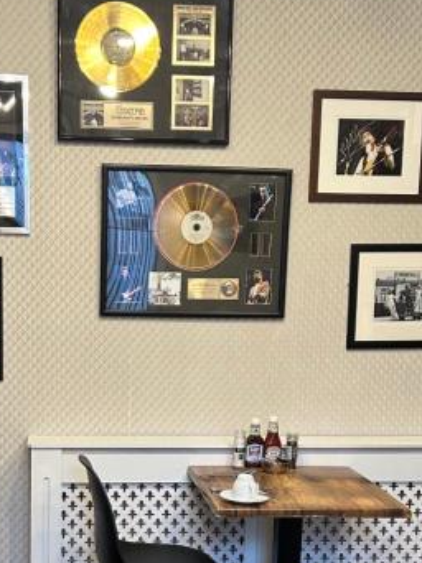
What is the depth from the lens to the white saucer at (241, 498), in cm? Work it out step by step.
Opposite edges: (219, 494), (267, 501)
True size across the view ≈ 16.9 cm
Size in the image = √((267 − 219)² + (501 − 494)²) = 49 px
Focal length ≈ 950 px
Depth = focal length × true size ÷ size in the image = 950 × 16.9 ÷ 49 = 327.7 cm
